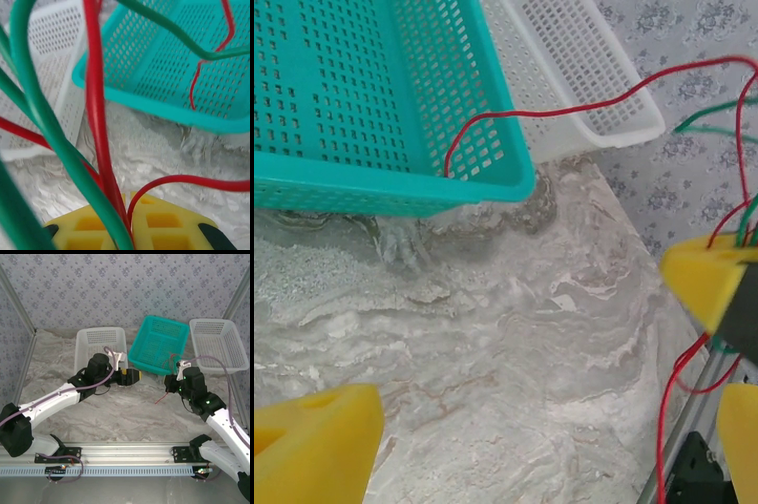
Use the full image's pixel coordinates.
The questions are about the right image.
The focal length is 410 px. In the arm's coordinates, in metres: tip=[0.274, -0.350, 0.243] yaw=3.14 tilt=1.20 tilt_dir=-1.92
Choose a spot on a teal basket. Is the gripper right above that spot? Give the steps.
Teal basket: at (329, 95)
Spot straight below the gripper: (290, 488)
Error right in the picture ≈ -0.070 m (as if seen from straight overhead; perspective puts the point's pixel right of the landing spot)
Error up in the picture ≈ 0.291 m
Picture right, in the arm's axes = (cos(yaw), sin(yaw)) = (cos(3.14), sin(3.14)) = (-1.000, 0.002)
Picture up, in the arm's axes = (-sin(yaw), cos(yaw)) = (-0.002, -1.000)
Move = error right × picture right + error up × picture up = -0.070 × (-1.000, 0.002) + 0.291 × (-0.002, -1.000) = (0.069, -0.291) m
Goal = tip + move = (0.274, -0.350) + (0.069, -0.291) = (0.343, -0.641) m
Length of the move = √(0.069² + (-0.291)²) = 0.299 m
Lined up (within 0.02 m)? 0.299 ≥ 0.02, so no
